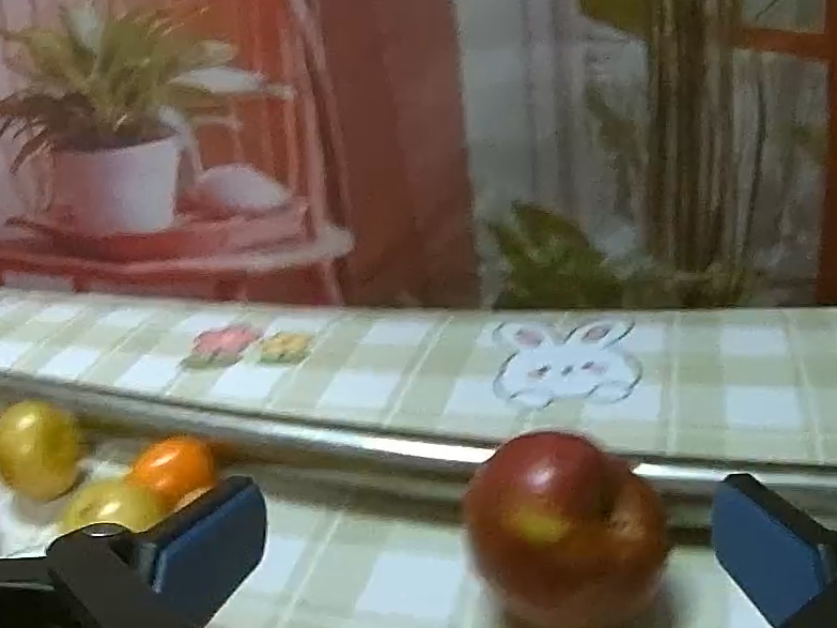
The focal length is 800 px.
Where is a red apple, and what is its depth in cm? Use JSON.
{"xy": [564, 527], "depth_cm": 22.5}
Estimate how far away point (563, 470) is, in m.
0.24
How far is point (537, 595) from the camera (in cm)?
22.8
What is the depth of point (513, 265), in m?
0.67
